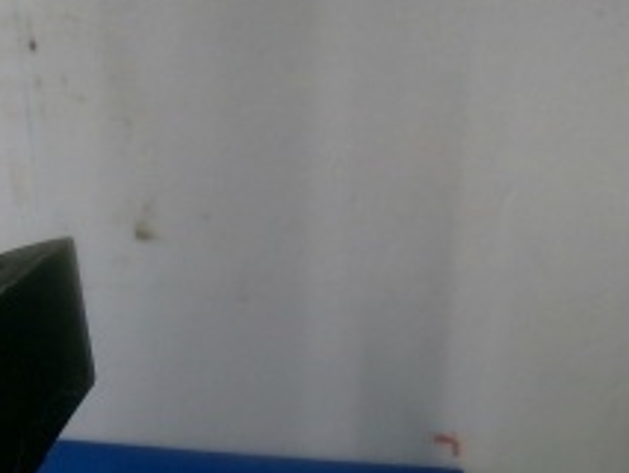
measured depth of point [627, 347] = 8.7 inches
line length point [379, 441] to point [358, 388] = 0.9 inches
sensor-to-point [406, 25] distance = 8.3 inches
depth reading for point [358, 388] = 9.3 inches
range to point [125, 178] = 9.2 inches
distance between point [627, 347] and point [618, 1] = 4.6 inches
